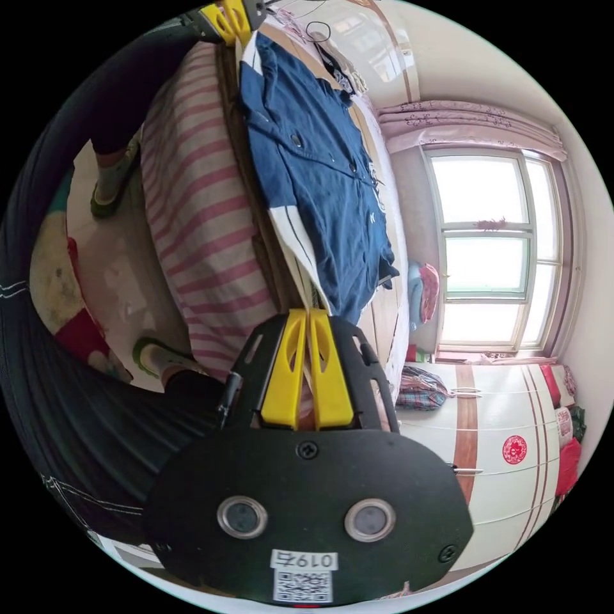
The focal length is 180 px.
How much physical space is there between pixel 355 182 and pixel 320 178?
188 millimetres

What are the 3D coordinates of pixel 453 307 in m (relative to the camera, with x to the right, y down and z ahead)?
(2.290, -0.065, 2.306)

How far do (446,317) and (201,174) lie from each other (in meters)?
3.289

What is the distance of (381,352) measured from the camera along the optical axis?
0.574 metres

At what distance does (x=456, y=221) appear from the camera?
179.3 cm

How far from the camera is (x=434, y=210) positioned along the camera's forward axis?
1.743 metres

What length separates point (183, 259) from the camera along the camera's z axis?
0.800 feet

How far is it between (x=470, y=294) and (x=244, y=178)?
317.7cm

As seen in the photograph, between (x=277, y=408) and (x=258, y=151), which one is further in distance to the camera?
(x=258, y=151)

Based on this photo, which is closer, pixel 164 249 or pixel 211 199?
pixel 211 199

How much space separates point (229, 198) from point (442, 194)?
2870 mm

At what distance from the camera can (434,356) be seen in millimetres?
2476

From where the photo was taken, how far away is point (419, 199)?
1763 millimetres

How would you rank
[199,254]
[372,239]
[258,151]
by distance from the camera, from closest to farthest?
[258,151] < [199,254] < [372,239]

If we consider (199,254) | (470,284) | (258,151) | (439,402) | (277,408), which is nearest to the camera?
(277,408)

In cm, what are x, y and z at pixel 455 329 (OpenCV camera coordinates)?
(246.1, 30.7, 243.6)

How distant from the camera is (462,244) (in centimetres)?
186.9

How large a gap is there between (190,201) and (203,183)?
2.9 centimetres

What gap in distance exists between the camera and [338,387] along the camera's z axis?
7.0 centimetres

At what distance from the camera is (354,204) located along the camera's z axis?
354 millimetres

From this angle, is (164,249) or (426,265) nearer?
(164,249)

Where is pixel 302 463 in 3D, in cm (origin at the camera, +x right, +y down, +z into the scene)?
(-0.2, 4.4, 4.1)

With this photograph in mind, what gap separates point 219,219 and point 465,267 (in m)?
3.018
